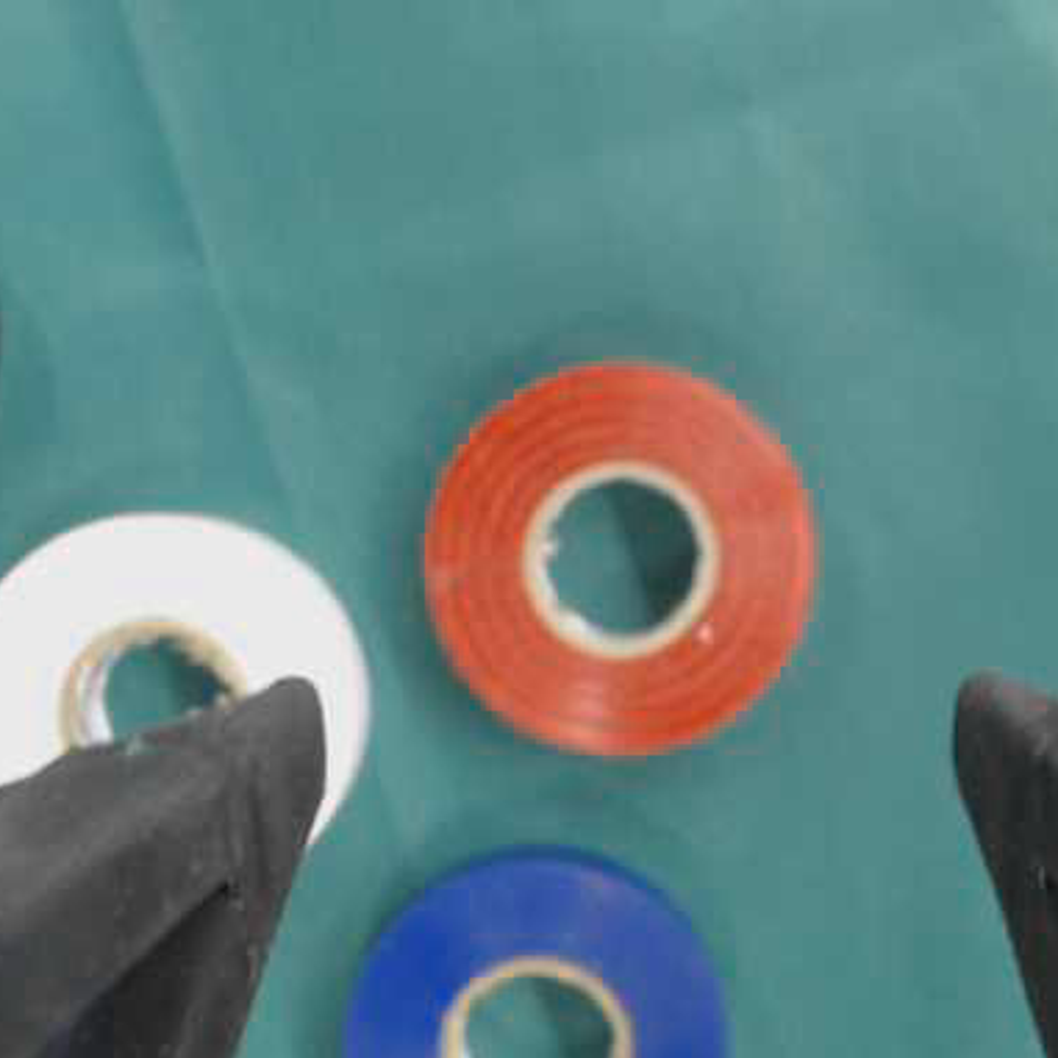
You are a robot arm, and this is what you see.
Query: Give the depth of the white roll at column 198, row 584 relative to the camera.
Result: 339 mm
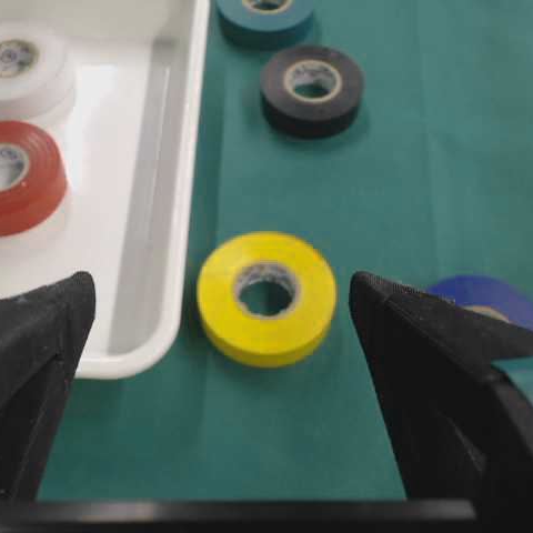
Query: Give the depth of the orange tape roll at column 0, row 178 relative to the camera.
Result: 440 mm
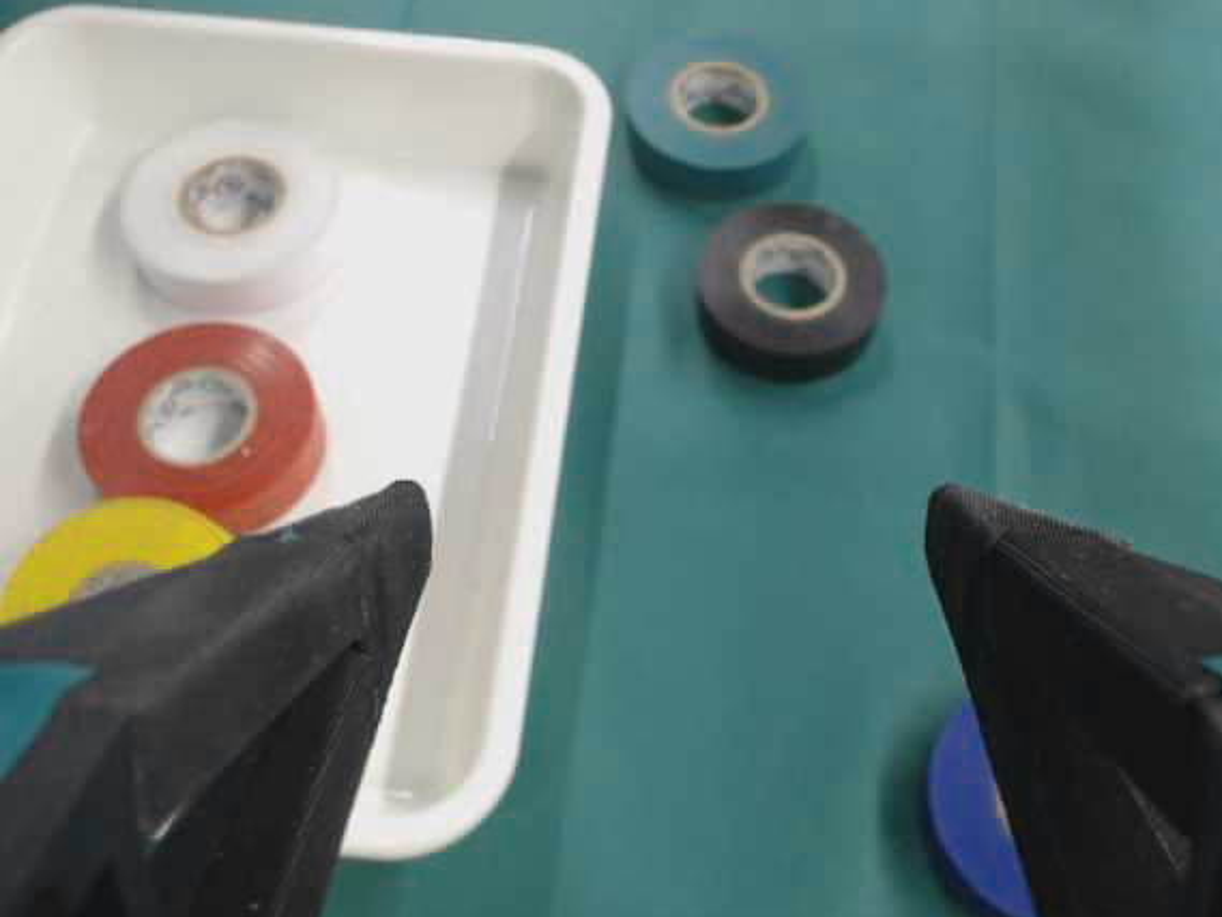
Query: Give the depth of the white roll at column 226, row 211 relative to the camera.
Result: 487 mm
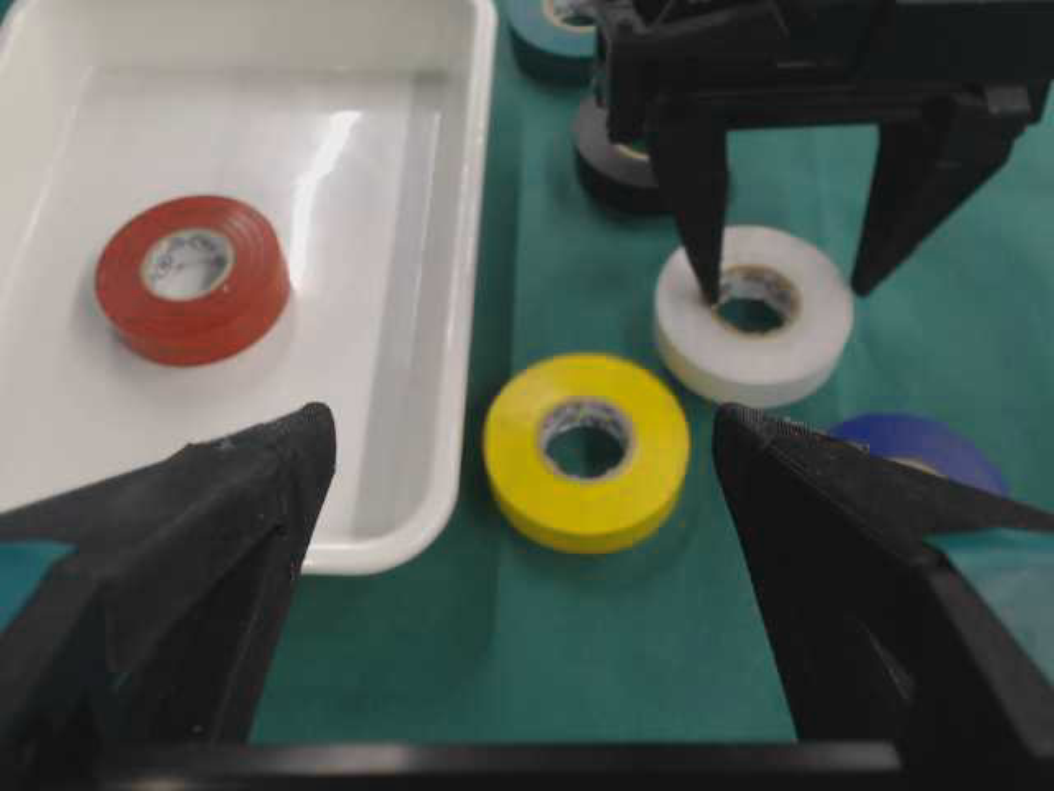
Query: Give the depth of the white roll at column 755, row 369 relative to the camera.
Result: 395 mm
